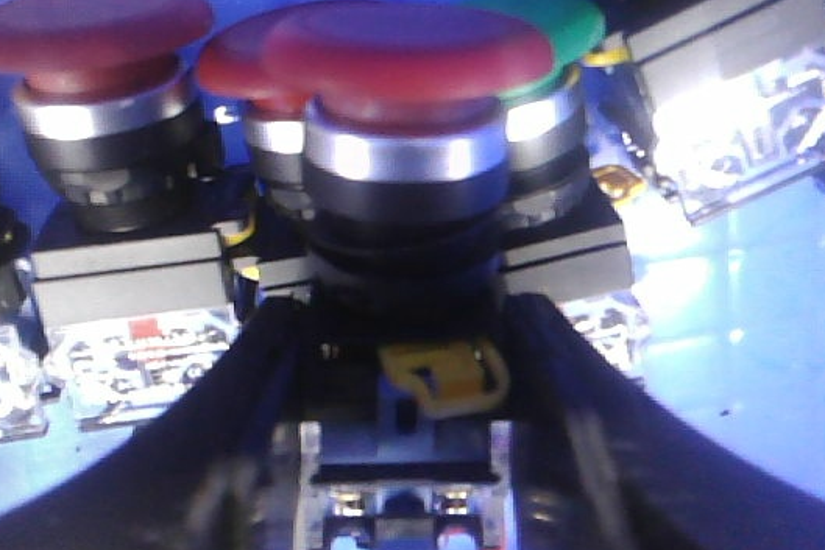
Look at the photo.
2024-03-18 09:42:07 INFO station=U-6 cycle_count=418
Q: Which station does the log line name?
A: Station U-6
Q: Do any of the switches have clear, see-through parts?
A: Yes, several do.
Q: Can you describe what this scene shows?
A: Several push-button switches with broad mushroom-shaped tops and metallic rings sit close together on a blue surface. Dark gripper fingers reach in from the bottom around the switch in the middle. The picture is somewhat blurry, with bright glare on the right.
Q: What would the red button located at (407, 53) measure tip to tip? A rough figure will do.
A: 4 cm
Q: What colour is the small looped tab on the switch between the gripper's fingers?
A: The tab is yellow.
